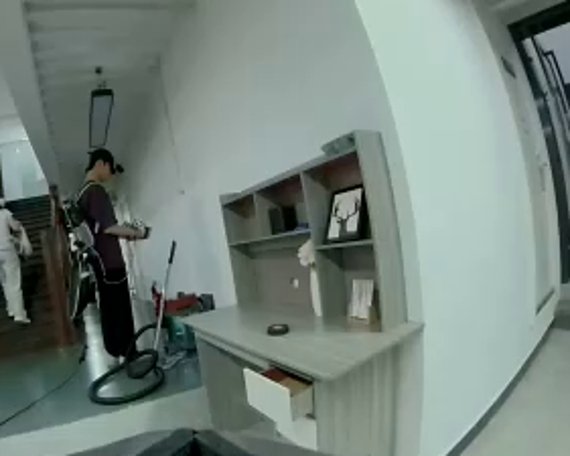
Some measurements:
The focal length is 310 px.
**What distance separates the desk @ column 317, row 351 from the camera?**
2.7 feet.

